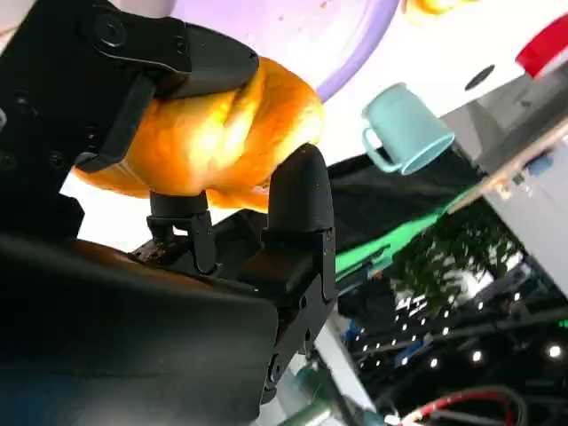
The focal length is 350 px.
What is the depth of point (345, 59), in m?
0.306
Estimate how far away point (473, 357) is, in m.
4.963
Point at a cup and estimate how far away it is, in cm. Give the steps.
Pixel: (403, 130)
Edges: (368, 103), (429, 163)
Apparent span = sqrt((429 - 368)^2 + (163 - 103)^2) = 86 px
Actual span: about 11.2 cm
Distance = focal length * actual span / apparent span = 350 * 11.2 / 86 = 45.6 cm
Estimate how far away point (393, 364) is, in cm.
521.5
